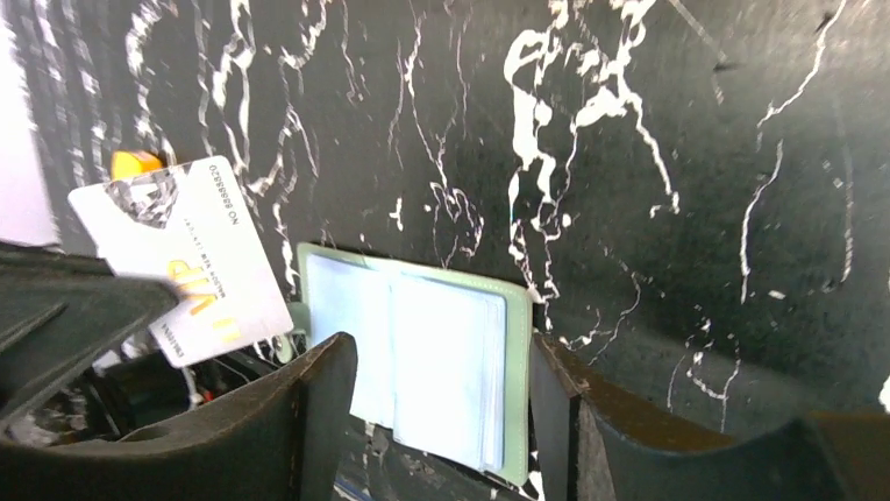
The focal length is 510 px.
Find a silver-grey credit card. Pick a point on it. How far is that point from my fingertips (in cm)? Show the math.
Where the fingertips would meet: pixel (438, 344), depth ≈ 14.9 cm
Silver-grey credit card: pixel (186, 262), depth ≈ 19.8 cm
Ahead = object depth − fingertip depth = 19.8 − 14.9 = 4.9 cm
Right of the fingertips ≈ -10.2 cm
Down from the fingertips ≈ -2.6 cm
Total distance = √(ahead² + right² + down²) = √(4.9² + (-10.2)² + (-2.6)²) = 11.6 cm
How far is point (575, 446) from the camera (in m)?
0.09
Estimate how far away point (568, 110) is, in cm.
19.4
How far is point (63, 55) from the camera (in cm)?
43.0
